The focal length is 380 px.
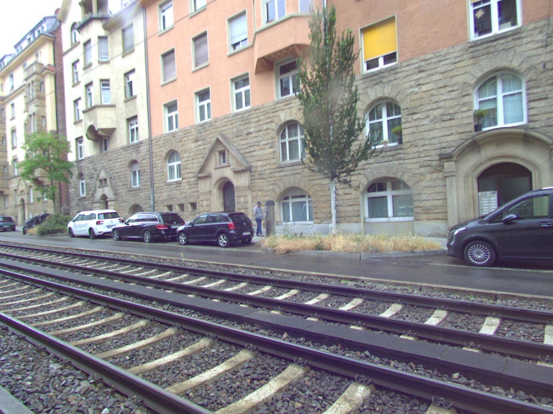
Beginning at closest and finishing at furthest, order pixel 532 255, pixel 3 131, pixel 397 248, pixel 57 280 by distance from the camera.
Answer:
pixel 57 280 → pixel 532 255 → pixel 397 248 → pixel 3 131

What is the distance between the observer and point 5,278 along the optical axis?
9.14 metres

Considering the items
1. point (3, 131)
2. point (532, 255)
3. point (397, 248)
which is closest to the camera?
point (532, 255)

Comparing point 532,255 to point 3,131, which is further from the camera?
point 3,131

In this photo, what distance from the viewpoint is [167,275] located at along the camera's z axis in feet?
31.2

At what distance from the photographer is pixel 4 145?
4300 centimetres

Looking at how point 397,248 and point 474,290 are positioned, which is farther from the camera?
point 397,248

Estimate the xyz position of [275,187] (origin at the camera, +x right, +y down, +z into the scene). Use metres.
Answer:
(-0.09, -0.95, 19.32)

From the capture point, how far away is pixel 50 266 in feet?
35.3

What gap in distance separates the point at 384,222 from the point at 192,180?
12.0m

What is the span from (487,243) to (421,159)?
6.06 meters

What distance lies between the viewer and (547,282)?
352 inches

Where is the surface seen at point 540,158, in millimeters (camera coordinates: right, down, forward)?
(8540, -1538, 13058)

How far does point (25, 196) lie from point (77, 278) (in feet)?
127

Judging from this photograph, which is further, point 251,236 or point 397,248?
point 251,236

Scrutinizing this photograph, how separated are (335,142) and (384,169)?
351 centimetres

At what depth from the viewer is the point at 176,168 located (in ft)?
81.1

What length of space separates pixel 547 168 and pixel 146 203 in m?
22.2

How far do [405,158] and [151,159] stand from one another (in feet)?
56.1

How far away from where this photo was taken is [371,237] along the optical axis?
45.6 feet

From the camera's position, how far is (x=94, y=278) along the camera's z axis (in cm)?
904

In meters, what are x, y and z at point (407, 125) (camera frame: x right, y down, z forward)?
(5.15, -3.16, 15.51)

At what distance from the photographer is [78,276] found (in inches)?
340
